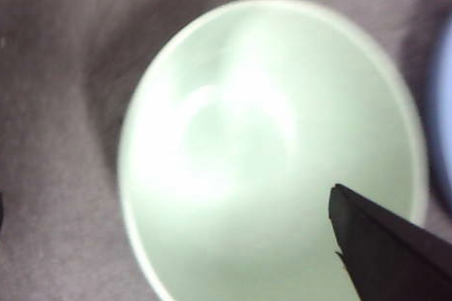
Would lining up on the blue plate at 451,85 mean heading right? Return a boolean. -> True
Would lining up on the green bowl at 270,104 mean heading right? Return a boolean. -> True
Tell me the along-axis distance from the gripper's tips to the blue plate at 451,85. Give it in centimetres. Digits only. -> 14.6
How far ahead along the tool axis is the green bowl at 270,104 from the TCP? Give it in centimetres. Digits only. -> 11.8
